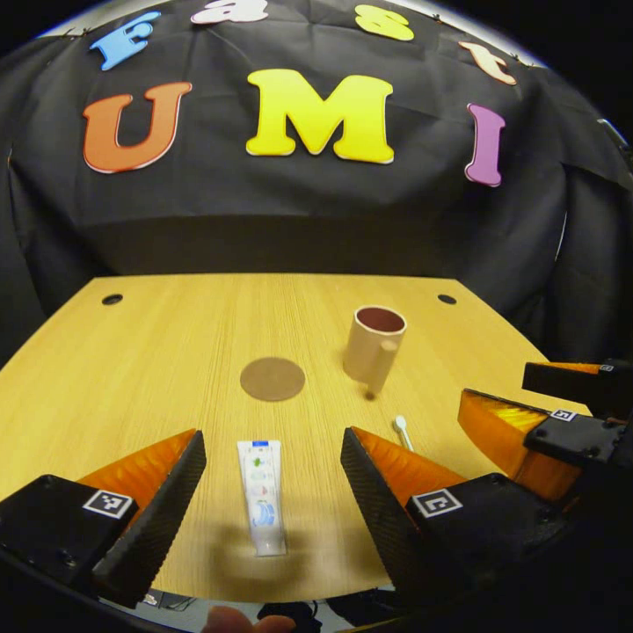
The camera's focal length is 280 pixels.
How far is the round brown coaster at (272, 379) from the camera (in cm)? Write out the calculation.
Actual size ≈ 8.8 cm
Opposite edges: (240, 379), (304, 379)
Apparent size = 304 - 240 = 64 px
Distance = focal length × actual size / apparent size = 280 × 8.8 / 64 = 38.5 cm
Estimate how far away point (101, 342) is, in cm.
42.4
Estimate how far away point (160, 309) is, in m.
0.528
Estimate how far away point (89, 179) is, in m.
0.484
